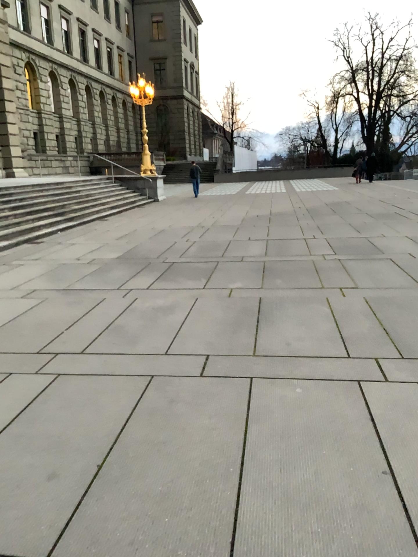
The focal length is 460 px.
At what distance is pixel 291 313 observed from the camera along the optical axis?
4789mm

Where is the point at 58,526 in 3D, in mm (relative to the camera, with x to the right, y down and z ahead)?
(-659, 1123, 2053)

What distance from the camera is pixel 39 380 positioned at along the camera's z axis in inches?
138

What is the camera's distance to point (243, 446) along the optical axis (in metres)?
2.56

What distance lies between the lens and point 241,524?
2.02 m

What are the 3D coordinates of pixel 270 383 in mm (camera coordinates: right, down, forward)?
(439, 786, 3301)

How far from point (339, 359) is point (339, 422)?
3.05 ft

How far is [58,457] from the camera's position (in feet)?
8.36

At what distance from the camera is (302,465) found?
2.38 m

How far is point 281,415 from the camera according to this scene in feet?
9.39

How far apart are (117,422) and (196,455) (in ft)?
2.02

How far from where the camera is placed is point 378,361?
11.6 ft

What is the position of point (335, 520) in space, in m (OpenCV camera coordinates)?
(0.55, 1.07, 2.01)

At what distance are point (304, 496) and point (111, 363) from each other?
2036 mm

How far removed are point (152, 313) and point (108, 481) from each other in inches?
107

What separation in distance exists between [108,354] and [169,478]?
1.76 meters

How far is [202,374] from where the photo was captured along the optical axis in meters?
3.49
